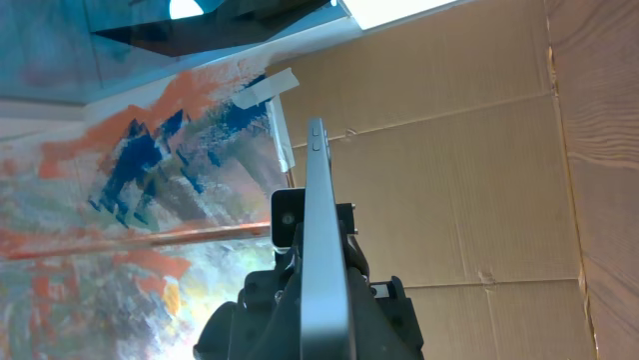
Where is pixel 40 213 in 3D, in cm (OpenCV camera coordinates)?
(-100.9, 12.8, 117.3)

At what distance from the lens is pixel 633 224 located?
442 millimetres

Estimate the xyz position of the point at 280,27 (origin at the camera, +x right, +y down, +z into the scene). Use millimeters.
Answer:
(-88, -364, 781)

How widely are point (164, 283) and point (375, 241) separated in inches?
27.26

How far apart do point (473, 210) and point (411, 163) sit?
6.49 inches

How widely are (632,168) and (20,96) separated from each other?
143.7 cm

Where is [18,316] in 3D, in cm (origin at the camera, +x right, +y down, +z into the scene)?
(-120.0, 55.6, 129.7)

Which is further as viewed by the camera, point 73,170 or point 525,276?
point 73,170

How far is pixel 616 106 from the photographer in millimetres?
433

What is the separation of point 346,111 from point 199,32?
404 millimetres

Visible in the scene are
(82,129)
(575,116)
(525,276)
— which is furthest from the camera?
(82,129)

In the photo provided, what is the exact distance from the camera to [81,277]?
1144 mm

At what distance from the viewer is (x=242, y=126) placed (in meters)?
0.850

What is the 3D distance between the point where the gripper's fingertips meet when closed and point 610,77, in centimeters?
55.1

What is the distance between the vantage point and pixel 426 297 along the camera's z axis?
0.757 m

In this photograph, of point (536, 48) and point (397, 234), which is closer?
point (536, 48)

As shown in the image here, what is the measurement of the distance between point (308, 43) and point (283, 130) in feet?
0.704

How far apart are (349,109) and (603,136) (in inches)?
17.95

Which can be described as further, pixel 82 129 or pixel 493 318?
pixel 82 129

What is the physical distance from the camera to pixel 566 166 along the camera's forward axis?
2.040ft

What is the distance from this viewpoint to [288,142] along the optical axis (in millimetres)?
814

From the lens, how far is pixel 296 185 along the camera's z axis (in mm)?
823

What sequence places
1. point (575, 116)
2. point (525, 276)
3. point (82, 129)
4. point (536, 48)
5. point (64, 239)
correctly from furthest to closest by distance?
point (64, 239) → point (82, 129) → point (525, 276) → point (536, 48) → point (575, 116)

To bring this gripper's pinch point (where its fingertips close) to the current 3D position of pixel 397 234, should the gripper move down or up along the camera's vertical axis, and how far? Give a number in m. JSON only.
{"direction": "down", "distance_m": 0.096}

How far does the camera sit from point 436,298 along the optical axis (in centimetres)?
74.9

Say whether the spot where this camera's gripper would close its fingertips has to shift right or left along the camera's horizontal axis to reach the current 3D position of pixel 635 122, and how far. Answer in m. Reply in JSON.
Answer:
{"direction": "right", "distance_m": 0.397}

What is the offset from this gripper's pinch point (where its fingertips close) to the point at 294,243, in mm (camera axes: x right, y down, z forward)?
(-14, 7, 115)
